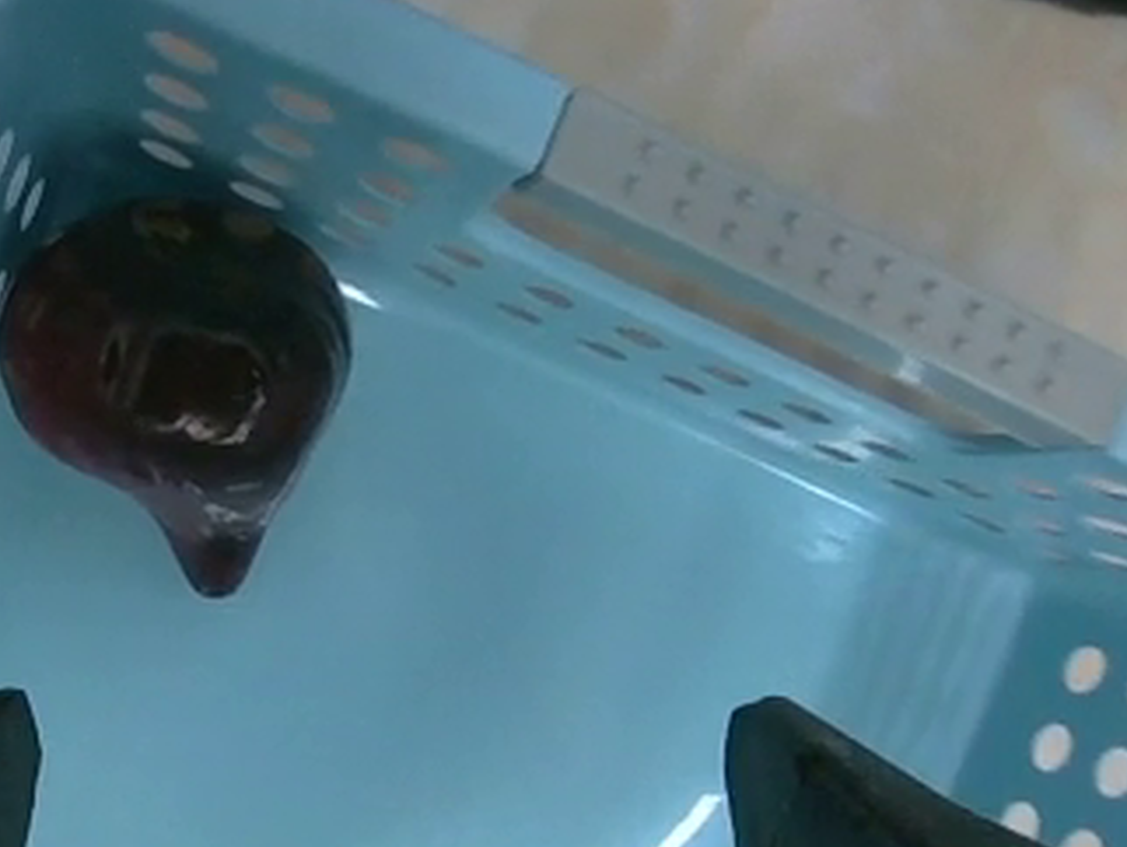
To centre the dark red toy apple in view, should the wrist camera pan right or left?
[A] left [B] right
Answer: [A] left
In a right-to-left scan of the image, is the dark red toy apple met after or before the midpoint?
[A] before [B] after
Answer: [B] after
